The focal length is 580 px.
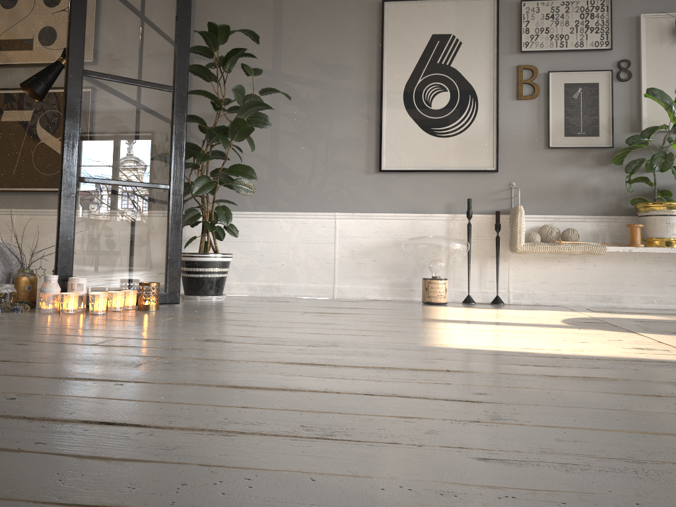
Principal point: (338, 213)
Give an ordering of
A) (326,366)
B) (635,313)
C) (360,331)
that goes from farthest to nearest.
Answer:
(635,313) > (360,331) > (326,366)

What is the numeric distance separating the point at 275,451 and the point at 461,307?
276 cm

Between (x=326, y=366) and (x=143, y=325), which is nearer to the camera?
(x=326, y=366)

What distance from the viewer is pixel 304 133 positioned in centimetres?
420

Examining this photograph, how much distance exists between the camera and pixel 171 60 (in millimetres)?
3292

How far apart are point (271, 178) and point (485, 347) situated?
2.52 m

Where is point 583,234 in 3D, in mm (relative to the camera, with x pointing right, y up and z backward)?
(1629, -136, -3881)

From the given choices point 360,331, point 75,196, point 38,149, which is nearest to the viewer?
point 360,331

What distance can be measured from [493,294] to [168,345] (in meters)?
2.58

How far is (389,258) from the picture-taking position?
13.3 feet

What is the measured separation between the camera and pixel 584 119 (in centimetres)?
391

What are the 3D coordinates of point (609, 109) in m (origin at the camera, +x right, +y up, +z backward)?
(1.81, 0.69, -3.89)

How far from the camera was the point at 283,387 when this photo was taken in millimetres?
1328

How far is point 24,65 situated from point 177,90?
2.02m

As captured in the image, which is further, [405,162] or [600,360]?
[405,162]

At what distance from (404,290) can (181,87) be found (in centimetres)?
196

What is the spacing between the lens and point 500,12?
406 cm

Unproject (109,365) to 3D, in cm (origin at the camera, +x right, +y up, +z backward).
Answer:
(-61, -41, -157)

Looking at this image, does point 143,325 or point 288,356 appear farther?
point 143,325

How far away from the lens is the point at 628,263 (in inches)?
151

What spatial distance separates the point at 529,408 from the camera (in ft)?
3.96

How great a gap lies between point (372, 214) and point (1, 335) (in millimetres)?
2501

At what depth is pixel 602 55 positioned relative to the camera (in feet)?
12.9
